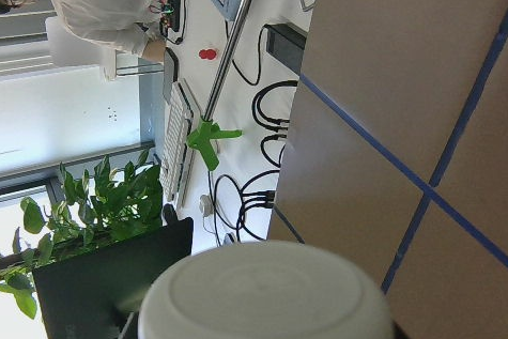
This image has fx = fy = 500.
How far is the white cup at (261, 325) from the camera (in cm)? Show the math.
Physical span ≈ 5.6 cm
Endpoints: (139, 325), (391, 325)
Span in the image = 391 − 139 = 252 px
Distance = focal length × physical span ÷ span in the image = 500 × 5.6 ÷ 252 = 11.1 cm
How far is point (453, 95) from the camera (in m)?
0.44
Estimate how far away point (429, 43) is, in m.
0.46
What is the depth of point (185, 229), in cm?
100.8
